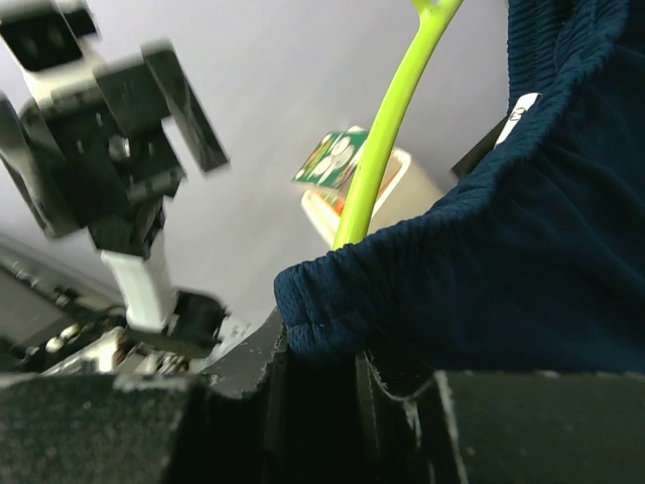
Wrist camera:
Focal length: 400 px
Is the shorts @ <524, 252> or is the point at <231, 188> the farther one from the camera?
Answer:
point at <231, 188>
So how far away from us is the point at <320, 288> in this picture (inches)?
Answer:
3.7
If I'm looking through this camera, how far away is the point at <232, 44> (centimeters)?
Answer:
72.0
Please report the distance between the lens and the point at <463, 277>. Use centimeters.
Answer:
13.3
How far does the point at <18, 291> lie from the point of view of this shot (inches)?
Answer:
26.0
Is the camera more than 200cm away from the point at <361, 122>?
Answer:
no
